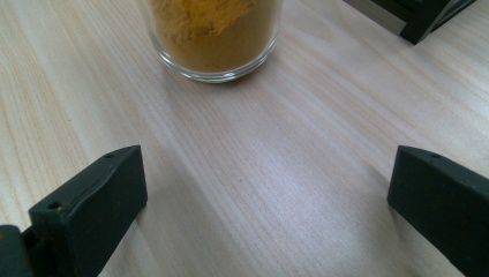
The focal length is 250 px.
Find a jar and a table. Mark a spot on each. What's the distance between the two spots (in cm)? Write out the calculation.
Jar: pixel (216, 35), depth: about 13.0 cm
Table: pixel (300, 143), depth: about 14.8 cm
Gap in the image plane: about 7.4 cm
Depth gap = 14.8 - 13.0 = 1.8 cm
Total distance = sqrt(gap in the image plane^2 + depth gap^2) = sqrt(7.4^2 + 1.8^2) = 7.6 cm
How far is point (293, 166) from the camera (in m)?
0.141
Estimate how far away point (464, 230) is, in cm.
7.0
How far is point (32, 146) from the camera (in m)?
0.143
